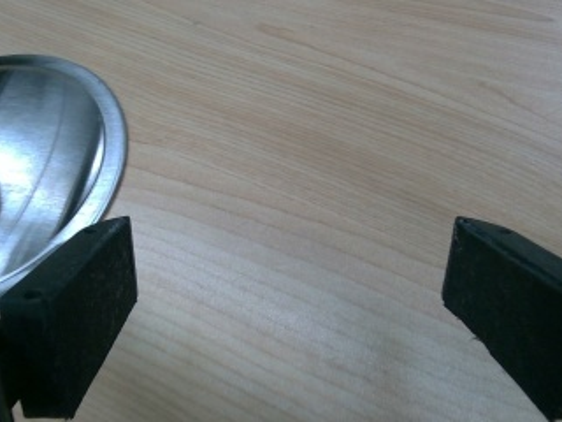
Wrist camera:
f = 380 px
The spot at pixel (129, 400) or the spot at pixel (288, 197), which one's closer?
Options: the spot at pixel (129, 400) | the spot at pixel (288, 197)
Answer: the spot at pixel (129, 400)
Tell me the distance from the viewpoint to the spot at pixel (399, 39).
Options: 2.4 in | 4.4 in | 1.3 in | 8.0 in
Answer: 8.0 in
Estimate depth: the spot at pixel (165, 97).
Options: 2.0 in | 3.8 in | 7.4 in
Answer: 7.4 in
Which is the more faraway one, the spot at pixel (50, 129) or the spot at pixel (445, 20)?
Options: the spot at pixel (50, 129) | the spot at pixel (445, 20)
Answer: the spot at pixel (445, 20)
